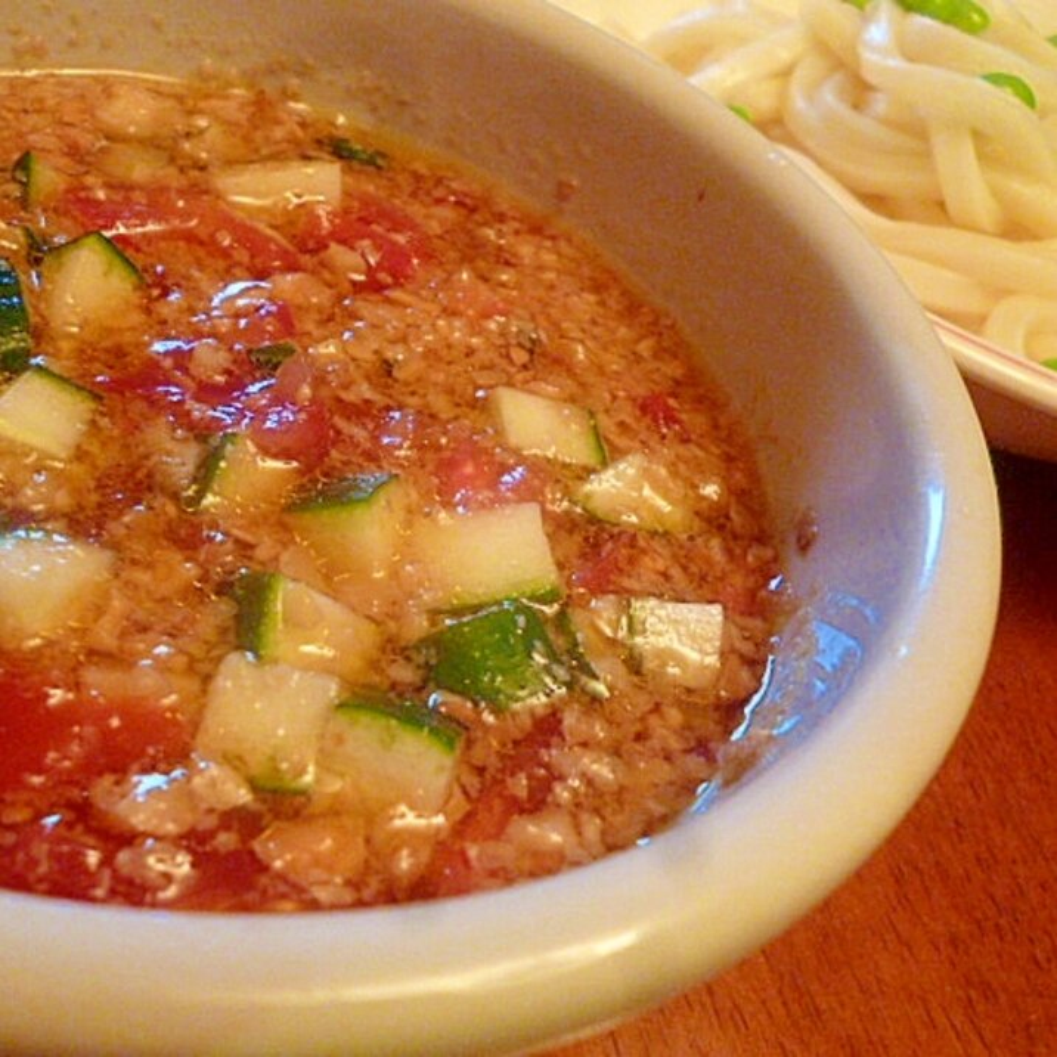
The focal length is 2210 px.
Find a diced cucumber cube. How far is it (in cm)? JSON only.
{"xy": [486, 557], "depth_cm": 19.1}
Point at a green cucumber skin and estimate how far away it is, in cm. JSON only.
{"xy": [496, 657], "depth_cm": 18.0}
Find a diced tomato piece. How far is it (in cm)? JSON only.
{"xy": [179, 223], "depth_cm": 22.2}
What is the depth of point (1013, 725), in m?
0.236
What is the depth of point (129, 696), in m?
0.171
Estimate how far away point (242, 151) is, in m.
0.241
